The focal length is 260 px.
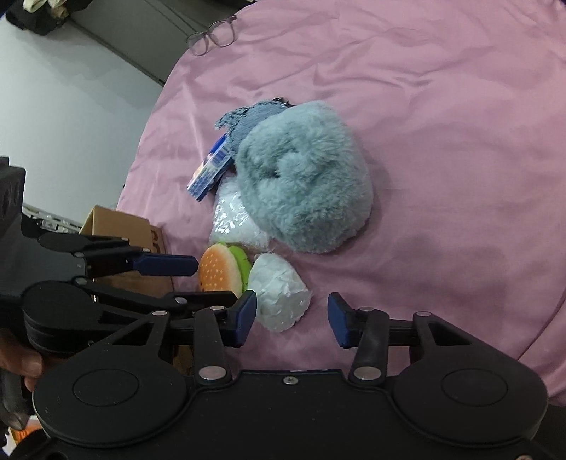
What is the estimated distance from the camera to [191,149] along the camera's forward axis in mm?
311

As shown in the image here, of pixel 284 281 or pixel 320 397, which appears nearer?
pixel 320 397

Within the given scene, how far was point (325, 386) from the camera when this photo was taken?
5.4 cm

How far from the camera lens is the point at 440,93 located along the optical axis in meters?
0.157

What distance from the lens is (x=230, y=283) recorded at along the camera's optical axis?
18.7 cm

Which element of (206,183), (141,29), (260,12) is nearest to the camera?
(206,183)

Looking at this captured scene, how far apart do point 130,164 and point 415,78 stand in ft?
4.815

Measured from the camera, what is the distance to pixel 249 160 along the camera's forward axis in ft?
0.538

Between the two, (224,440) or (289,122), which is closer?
(224,440)

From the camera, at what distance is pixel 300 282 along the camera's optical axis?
0.551 feet

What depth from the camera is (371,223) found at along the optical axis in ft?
0.541

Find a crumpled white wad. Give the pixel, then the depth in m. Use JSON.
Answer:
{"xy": [281, 295], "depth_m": 0.159}

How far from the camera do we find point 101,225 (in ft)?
0.732

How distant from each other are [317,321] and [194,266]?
0.374 ft

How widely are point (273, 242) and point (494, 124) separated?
18.6cm

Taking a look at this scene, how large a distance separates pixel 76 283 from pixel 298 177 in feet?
0.469

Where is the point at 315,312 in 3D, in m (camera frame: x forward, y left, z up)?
(0.171, -0.016, -0.053)

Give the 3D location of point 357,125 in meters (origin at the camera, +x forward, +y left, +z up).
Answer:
(0.192, -0.052, 0.084)
